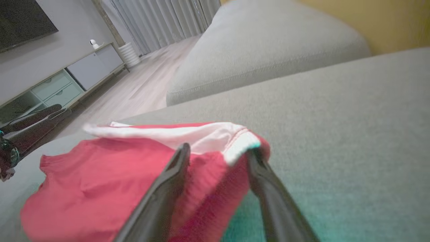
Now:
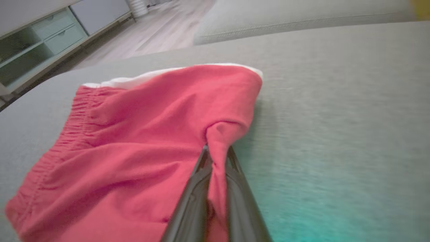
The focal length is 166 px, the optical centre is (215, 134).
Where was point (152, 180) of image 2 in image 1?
out of view
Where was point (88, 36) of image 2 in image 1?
[85, 91]
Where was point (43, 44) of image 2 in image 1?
[42, 105]
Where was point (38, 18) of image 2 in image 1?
[37, 82]
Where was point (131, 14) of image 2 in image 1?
[124, 65]
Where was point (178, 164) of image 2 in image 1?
out of view
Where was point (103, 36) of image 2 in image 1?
[100, 88]
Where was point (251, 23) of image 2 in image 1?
[213, 76]
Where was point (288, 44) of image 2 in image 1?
[227, 112]
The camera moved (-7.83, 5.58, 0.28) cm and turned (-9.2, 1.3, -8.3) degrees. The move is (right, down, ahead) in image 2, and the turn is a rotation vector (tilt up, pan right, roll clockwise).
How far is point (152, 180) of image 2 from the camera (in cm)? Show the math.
In image 1: out of view, so can't triangulate
Depth by eye ≈ 10.9 cm
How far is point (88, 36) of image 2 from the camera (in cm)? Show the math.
In image 1: (85, 91)
Lens distortion: small
Corrected for the turn = (85, 91) rotated by (9.2, -1.3, 8.3) degrees = (80, 39)
Shift in x = 80 - 88 = -8 px, too small to triangulate
Depth by eye ≈ 183.4 cm
